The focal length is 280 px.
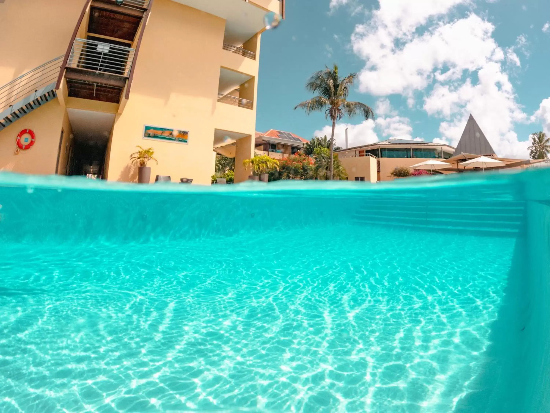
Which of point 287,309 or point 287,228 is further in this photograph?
point 287,228

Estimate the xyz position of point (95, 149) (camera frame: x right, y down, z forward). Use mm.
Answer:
(-13715, -4376, 21062)

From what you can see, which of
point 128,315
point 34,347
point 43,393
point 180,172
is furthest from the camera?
point 180,172

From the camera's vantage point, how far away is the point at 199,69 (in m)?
14.3

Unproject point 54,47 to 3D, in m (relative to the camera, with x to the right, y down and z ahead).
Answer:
(-9.40, -6.74, 11.73)

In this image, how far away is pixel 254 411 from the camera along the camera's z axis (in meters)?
2.58

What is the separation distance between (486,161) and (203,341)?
15658mm

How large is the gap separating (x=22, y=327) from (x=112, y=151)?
9.80 meters

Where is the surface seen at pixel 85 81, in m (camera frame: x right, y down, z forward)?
(-7.22, -4.78, 10.53)

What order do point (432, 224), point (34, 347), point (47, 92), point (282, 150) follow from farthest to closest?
point (282, 150), point (432, 224), point (47, 92), point (34, 347)

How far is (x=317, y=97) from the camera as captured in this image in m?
22.4

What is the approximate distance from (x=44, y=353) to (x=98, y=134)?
1585cm

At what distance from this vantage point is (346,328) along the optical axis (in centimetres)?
414

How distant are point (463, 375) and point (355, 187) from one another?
12.9 metres

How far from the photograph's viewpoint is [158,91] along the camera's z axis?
524 inches

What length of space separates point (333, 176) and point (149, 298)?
69.4 ft

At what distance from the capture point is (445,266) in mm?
7805

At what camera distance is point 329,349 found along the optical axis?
11.8 feet

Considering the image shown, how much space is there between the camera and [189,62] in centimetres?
1405

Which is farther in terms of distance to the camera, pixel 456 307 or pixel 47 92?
pixel 47 92

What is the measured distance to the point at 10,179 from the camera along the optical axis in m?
11.4

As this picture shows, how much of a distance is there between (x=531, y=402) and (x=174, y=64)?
16.1 m

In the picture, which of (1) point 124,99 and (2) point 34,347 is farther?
(1) point 124,99
